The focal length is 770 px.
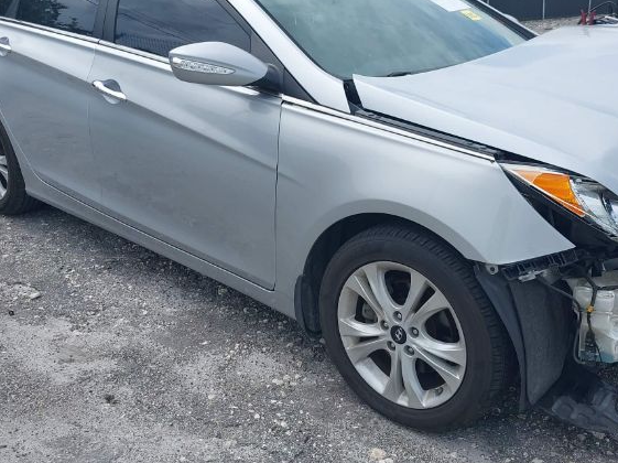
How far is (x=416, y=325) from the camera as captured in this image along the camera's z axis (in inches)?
104

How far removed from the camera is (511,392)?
307 centimetres

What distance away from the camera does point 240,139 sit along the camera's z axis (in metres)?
3.02

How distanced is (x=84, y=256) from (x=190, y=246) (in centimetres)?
120

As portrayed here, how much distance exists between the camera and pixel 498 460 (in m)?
2.67

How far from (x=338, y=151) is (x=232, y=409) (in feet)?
3.52

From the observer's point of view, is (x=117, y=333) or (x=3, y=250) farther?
(x=3, y=250)

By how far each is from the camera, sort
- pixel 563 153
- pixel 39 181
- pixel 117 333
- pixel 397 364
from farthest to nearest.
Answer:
pixel 39 181 > pixel 117 333 > pixel 397 364 > pixel 563 153

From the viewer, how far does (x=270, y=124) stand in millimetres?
2926

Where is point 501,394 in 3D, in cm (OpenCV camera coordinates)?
(66, 55, 263)

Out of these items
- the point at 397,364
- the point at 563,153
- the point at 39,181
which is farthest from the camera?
the point at 39,181

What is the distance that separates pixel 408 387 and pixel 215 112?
132cm

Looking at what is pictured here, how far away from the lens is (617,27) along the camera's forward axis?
12.4 feet

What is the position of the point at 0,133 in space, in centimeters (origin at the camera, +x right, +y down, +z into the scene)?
(-177, -56, 448)

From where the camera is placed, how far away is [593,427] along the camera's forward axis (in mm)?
2554

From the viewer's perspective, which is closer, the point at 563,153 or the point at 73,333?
the point at 563,153

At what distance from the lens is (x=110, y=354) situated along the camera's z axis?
11.1ft

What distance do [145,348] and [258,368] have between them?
1.75 feet

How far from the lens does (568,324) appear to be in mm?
2570

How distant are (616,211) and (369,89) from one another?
3.12 ft

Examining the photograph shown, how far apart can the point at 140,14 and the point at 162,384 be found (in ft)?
5.52

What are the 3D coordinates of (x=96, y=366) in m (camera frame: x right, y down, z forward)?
(-0.89, 0.56, 3.29)

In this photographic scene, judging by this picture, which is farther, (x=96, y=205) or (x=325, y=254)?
(x=96, y=205)
